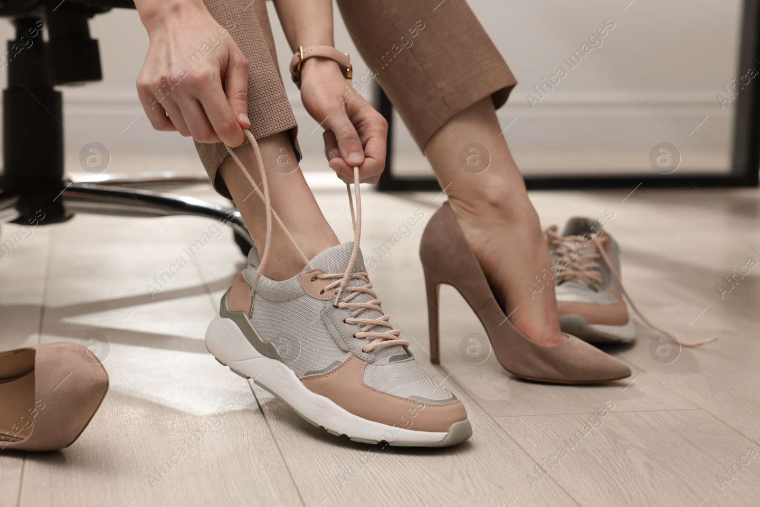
How far does the beige sneaker located at x=334, y=350 lie from the point of view of this shot, in cm? Digits only. -> 89.1
What is the maximum extent of the white rubber sole located at x=308, y=400, in cm? Digits only. -> 23.2
Determine the physical width of the high heel shoe on floor located at x=498, y=329. In cm, please. Digits only. -> 8.4
